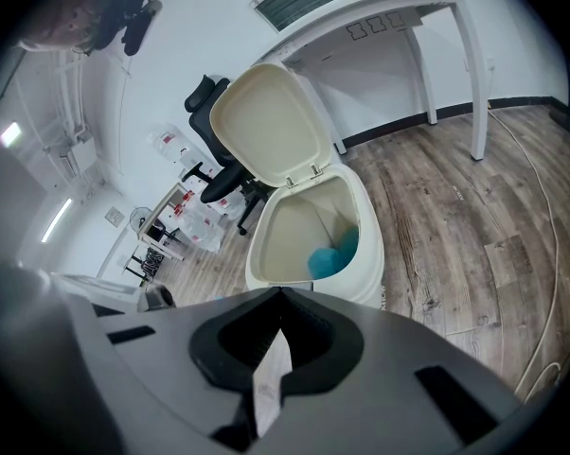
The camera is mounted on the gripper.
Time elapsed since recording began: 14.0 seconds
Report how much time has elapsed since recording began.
14.0 seconds
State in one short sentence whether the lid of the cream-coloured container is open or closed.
The lid is open.
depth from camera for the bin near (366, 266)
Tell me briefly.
The depth at the bin near (366, 266) is 0.136 m.
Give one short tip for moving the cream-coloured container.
Hold it by its sturdy body rather than by its hinged lid.
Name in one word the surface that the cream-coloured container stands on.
Floor
